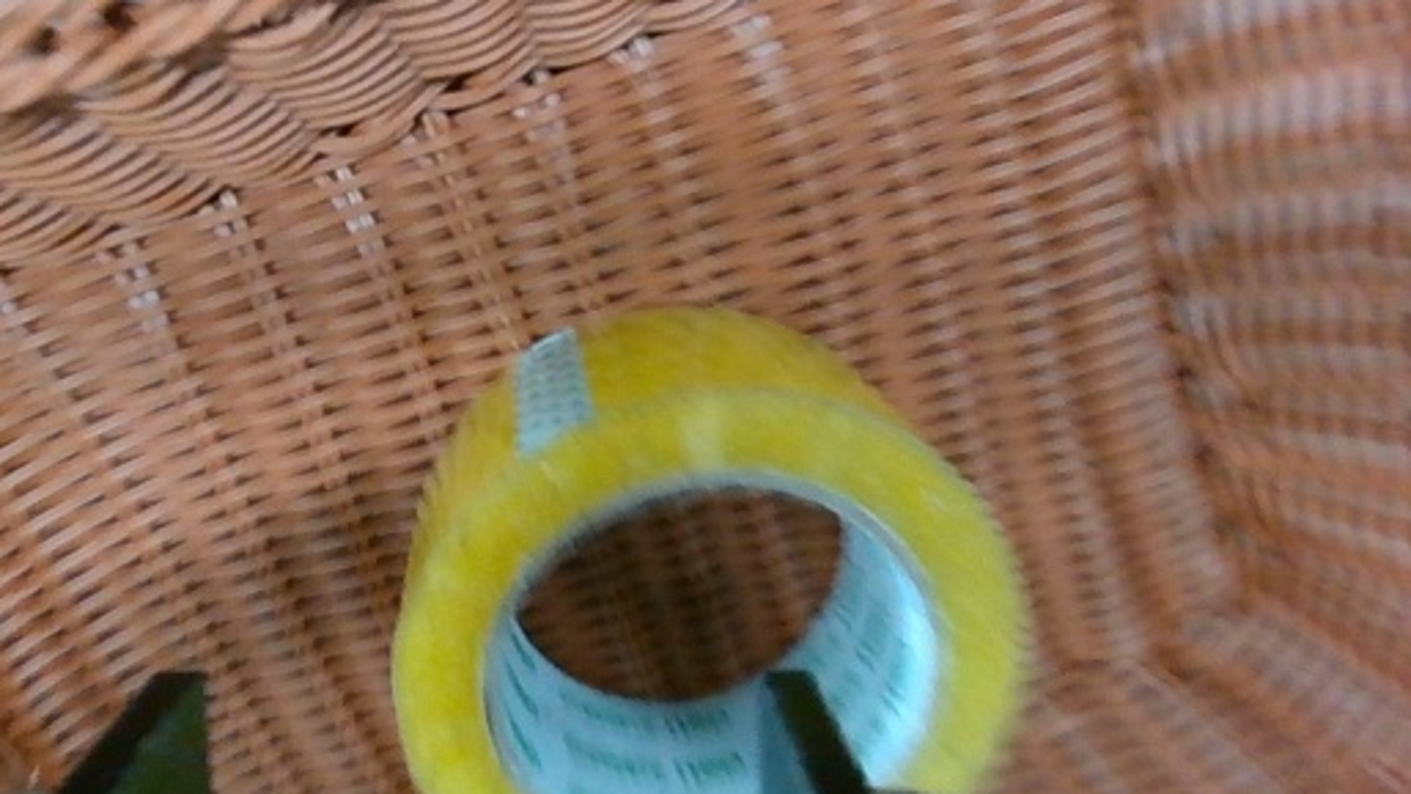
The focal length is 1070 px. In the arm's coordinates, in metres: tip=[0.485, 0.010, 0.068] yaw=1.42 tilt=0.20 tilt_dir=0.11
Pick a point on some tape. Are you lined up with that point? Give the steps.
Tape: pixel (490, 734)
Going straight down, the gripper lands at: (485, 665)
Gap right in the picture: about 0.000 m
Gap up in the picture: about -0.014 m
Picture right, in the arm's axes = (cos(yaw), sin(yaw)) = (cos(1.42), sin(1.42)) = (0.150, 0.989)
Picture up, in the arm's axes = (-sin(yaw), cos(yaw)) = (-0.989, 0.150)
Move = gap right * picture right + gap up * picture up = 0.000 * (0.150, 0.989) + (-0.014) * (-0.989, 0.150) = (0.014, -0.002) m
New position = tip + move = (0.485, 0.010) + (0.014, -0.002) = (0.499, 0.008) m
Length of the move = sqrt(0.014^2 + (-0.002)^2) = 0.014 m
Lined up (within 0.02 m)? 0.014 < 0.02, so yes
